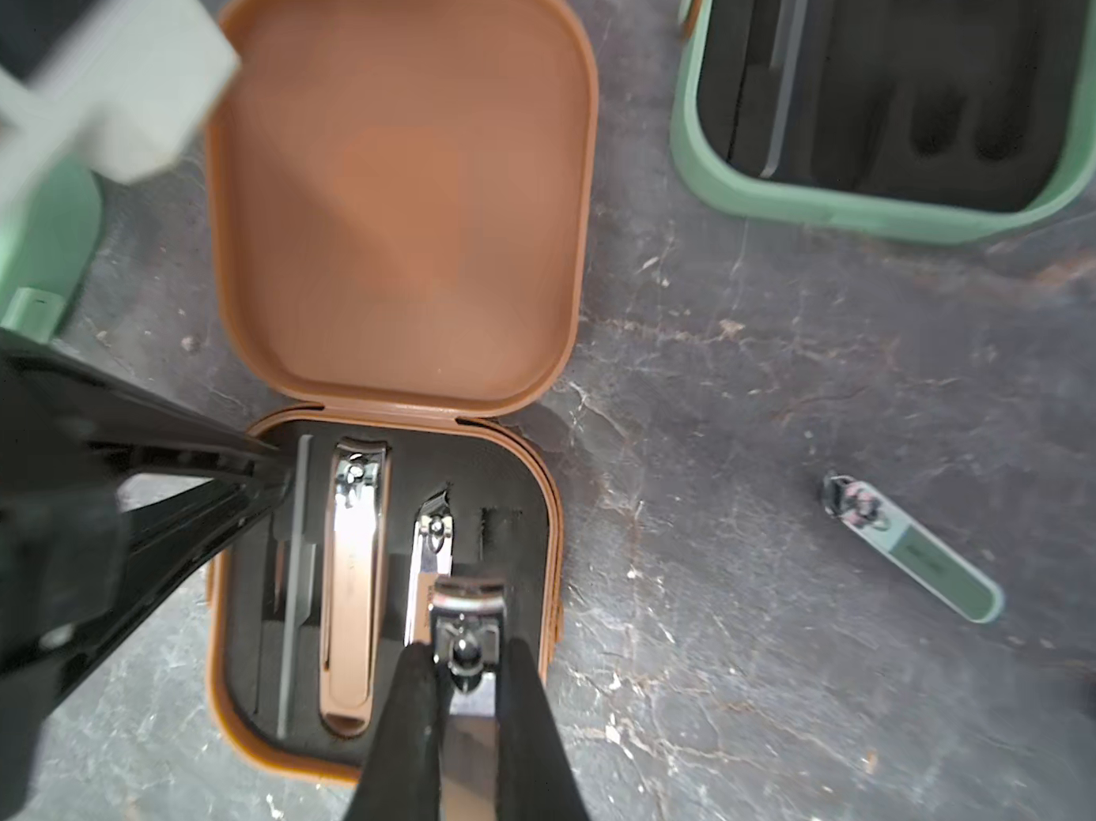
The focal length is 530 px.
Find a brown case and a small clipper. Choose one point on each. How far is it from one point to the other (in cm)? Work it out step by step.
Brown case: at (401, 126), depth ≈ 15.3 cm
Small clipper: at (359, 468), depth ≈ 17.3 cm
Offset across the image ≈ 9.6 cm
Depth offset = 17.3 - 15.3 = 2.0 cm
Straight-line distance = √(offset across the image² + depth offset²) = √(9.6² + 2.0²) = 9.8 cm
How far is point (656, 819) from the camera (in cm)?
16.8
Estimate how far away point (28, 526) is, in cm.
7.0
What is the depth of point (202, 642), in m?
0.188
